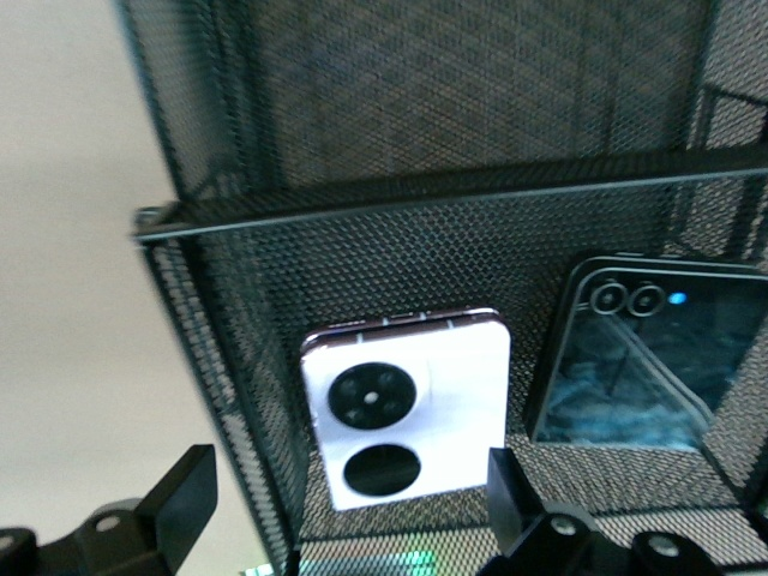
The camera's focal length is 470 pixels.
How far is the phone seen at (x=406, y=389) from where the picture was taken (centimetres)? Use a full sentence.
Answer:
In camera coordinates, the phone seen at (x=406, y=389) has a depth of 17.1 centimetres.
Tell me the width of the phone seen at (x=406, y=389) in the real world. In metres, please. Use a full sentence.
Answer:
The width across the phone seen at (x=406, y=389) works out to 0.075 metres.
